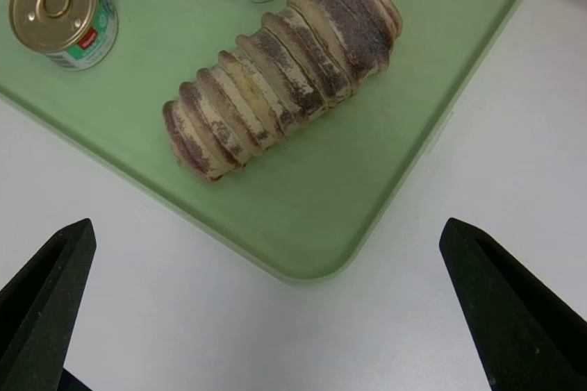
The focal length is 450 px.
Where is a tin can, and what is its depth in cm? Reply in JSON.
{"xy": [67, 28], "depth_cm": 29.6}
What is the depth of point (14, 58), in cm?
34.5
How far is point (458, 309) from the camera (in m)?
0.27
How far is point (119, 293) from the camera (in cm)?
32.0
